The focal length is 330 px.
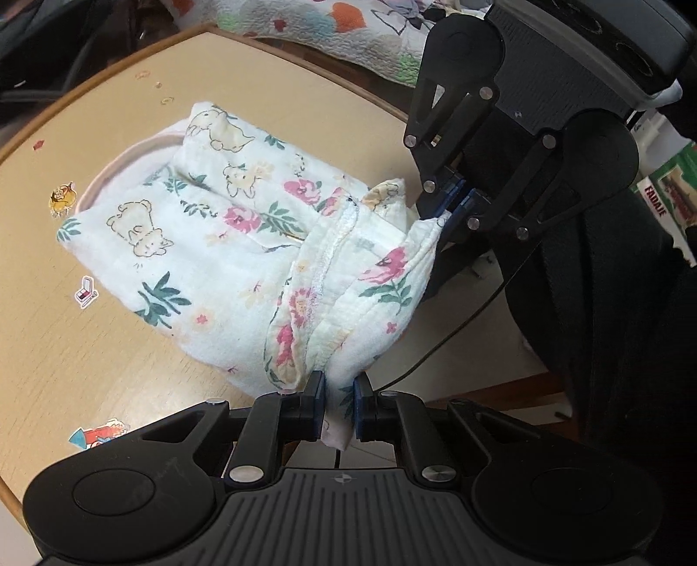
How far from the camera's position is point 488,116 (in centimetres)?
12.3

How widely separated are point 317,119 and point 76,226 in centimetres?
22.6

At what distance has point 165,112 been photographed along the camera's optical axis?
0.223m

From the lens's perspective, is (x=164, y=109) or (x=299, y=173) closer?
(x=299, y=173)

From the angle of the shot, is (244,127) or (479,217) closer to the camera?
(479,217)

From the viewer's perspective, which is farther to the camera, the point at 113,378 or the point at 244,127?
the point at 244,127

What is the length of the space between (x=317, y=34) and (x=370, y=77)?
20.2 centimetres

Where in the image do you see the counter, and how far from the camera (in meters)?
[108,348], 0.151 meters

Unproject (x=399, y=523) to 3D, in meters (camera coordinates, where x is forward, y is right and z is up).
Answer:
(0.047, 0.009, -0.038)

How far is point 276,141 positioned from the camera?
20.0 cm

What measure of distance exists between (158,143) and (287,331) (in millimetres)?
157

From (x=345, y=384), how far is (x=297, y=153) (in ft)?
0.498

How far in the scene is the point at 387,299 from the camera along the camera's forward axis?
5.76 inches

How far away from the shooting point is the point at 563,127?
0.103 m

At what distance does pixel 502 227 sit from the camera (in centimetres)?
14.4

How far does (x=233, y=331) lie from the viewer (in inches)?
6.07

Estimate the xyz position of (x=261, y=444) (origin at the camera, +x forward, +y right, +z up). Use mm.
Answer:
(73, -20, -34)

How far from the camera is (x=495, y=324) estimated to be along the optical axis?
37.41 inches
